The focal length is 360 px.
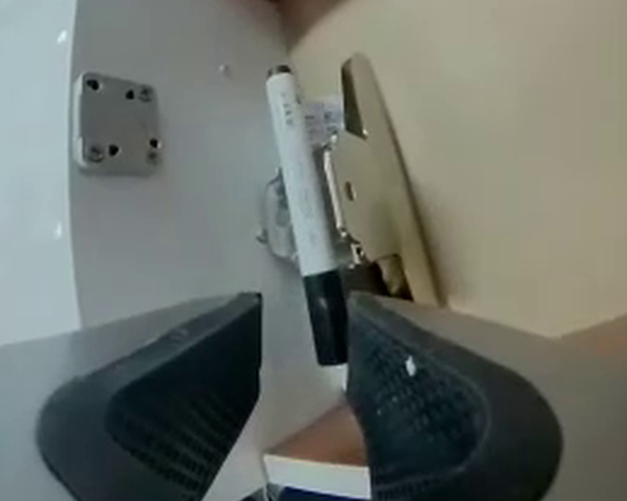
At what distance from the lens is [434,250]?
0.187 meters

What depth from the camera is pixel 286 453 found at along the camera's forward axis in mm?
141

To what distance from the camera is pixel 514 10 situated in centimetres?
13.8

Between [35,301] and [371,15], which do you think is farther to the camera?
[35,301]

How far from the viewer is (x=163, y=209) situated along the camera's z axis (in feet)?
0.437

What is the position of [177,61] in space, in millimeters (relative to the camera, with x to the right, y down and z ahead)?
(-65, -85, 149)

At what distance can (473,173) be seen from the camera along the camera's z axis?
168 mm

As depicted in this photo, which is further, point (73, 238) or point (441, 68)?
point (441, 68)

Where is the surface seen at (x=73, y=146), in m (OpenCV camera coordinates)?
(-0.082, -0.030, 0.108)

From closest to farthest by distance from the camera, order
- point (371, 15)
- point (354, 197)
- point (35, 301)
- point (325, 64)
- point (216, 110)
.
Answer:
point (354, 197) < point (216, 110) < point (371, 15) < point (325, 64) < point (35, 301)

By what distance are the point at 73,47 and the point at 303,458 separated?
176 millimetres

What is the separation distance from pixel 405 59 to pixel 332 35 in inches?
2.19

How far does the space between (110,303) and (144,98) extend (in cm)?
7.8

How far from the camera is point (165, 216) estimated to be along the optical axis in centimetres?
13.4

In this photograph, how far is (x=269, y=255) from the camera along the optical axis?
0.172 meters

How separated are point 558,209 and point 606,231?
0.92 inches

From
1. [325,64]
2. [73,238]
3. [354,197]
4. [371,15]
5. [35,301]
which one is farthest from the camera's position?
[35,301]

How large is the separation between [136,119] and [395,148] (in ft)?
0.427

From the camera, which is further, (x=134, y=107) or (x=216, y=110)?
(x=216, y=110)

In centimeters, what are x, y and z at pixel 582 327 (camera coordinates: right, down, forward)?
(11.8, 4.2, 15.1)

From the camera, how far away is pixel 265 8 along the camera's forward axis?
216 millimetres

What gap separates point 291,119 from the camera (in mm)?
125

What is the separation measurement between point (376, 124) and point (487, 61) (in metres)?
0.065
